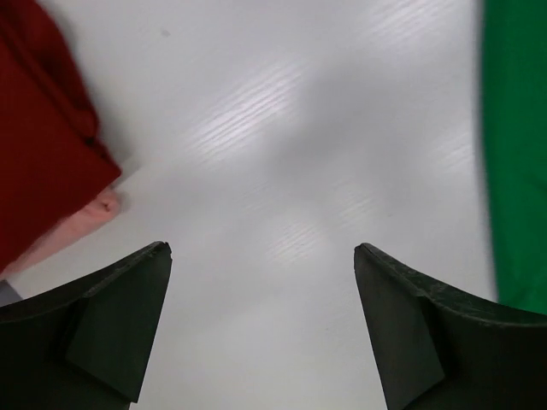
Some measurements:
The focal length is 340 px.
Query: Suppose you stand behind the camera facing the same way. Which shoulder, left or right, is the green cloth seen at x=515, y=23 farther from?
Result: left
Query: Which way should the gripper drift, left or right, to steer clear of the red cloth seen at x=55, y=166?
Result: right
